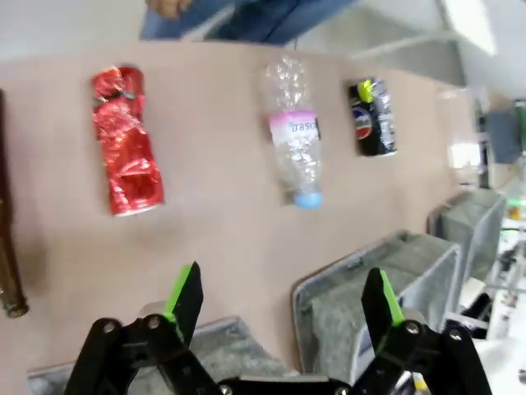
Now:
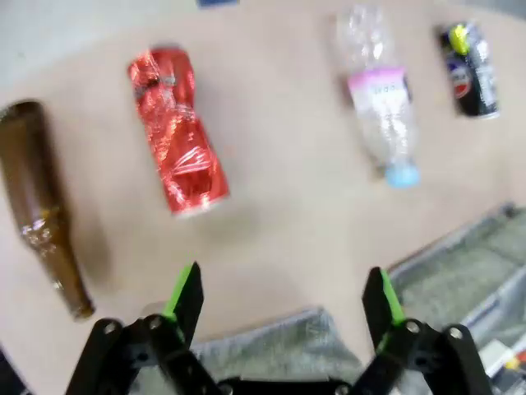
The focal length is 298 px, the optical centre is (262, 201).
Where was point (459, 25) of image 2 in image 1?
[368, 80]
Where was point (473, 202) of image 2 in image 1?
[371, 228]
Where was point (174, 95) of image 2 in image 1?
[130, 108]
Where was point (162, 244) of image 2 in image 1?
[96, 247]
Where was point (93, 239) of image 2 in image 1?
[31, 237]
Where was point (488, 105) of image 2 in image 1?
[387, 147]
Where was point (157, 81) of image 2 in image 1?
[119, 94]
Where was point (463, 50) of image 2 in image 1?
[369, 99]
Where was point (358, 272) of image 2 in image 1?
[269, 284]
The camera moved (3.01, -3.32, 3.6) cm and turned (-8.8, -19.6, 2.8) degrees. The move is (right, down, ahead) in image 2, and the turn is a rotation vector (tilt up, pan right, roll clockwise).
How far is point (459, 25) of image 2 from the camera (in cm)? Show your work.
Same point in image 1: (368, 80)
Lens distortion: too large to triangulate
Estimated depth ≈ 23.9 cm
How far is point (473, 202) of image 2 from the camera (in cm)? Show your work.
Same point in image 1: (371, 228)
Lens distortion: too large to triangulate
Estimated depth ≈ 33.3 cm
